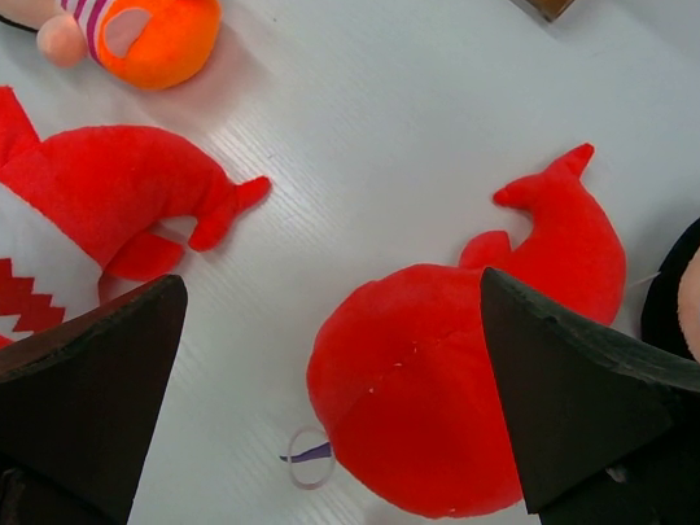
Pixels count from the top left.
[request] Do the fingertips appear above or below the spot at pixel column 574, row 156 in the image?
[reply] below
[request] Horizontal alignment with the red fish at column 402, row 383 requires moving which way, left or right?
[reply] right
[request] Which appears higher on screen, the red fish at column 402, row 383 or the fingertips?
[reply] the fingertips
